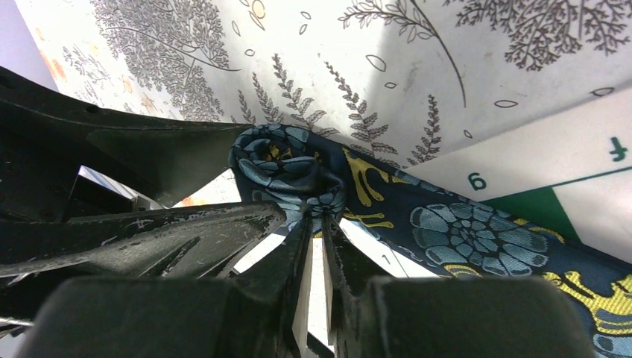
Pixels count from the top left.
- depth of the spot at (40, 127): 14 cm
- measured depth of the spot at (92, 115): 15 cm
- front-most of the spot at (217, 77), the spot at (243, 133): the spot at (243, 133)
